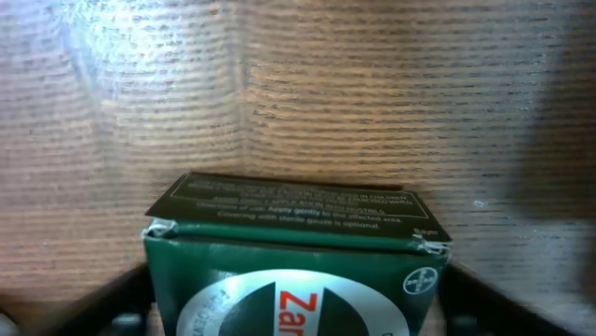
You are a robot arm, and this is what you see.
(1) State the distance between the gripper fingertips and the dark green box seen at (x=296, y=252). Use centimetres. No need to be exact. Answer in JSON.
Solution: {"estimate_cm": 4}
